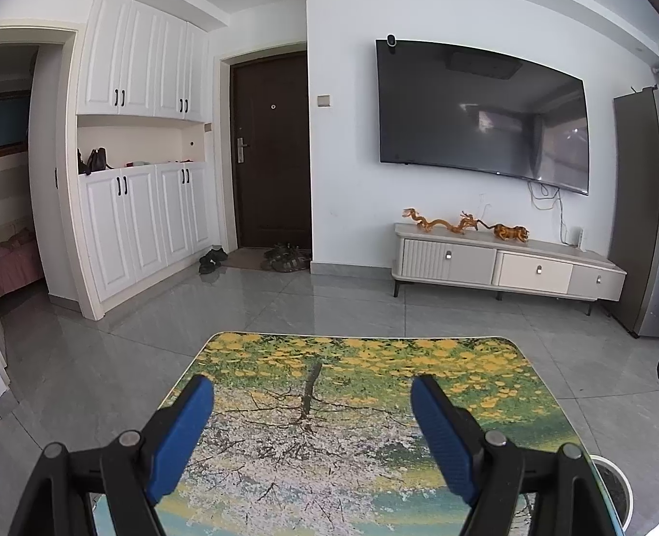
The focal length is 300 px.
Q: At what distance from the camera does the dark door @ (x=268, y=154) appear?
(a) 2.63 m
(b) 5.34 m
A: (a) 2.63 m
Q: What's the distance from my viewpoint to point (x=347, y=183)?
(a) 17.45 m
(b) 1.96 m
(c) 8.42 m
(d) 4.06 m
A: (b) 1.96 m
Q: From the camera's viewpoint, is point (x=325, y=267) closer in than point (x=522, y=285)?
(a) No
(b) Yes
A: (a) No
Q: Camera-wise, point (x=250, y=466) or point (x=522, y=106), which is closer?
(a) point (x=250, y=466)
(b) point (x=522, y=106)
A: (a) point (x=250, y=466)
